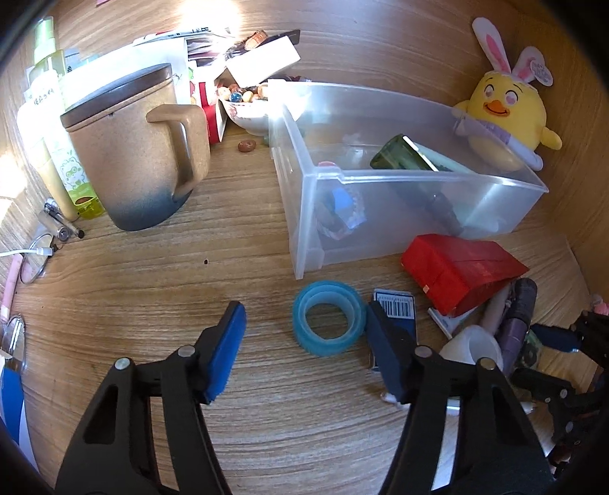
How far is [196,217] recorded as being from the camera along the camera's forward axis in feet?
0.558

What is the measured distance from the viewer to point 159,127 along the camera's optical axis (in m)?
0.110

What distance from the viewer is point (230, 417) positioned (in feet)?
0.296

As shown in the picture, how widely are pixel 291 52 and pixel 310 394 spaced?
0.953ft

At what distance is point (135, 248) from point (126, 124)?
95mm

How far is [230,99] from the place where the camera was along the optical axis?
20.2 cm

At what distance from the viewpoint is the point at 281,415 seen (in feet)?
0.307

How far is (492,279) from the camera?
11.0 centimetres

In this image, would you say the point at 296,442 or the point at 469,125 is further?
the point at 469,125

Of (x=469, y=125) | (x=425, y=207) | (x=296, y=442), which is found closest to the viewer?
(x=296, y=442)

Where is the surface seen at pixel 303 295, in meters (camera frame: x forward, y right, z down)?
(0.119, 0.000, 0.026)

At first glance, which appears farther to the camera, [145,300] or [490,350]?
[145,300]

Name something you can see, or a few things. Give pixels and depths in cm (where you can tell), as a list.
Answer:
- blue tape roll [327,318]: 12.9 cm
- yellow chick plush [502,114]
- candy bowl [247,110]: 20.5 cm
- small dark blue box [395,308]: 12.6 cm
- clear plastic bin [498,183]
- tan mug [141,152]: 11.1 cm

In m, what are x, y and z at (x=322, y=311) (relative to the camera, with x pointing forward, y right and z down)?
(0.132, 0.011, 0.038)

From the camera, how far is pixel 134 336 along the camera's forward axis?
0.356 ft

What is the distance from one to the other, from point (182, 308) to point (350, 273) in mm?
109

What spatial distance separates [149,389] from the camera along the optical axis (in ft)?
0.189

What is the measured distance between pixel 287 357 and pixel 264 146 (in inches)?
8.37
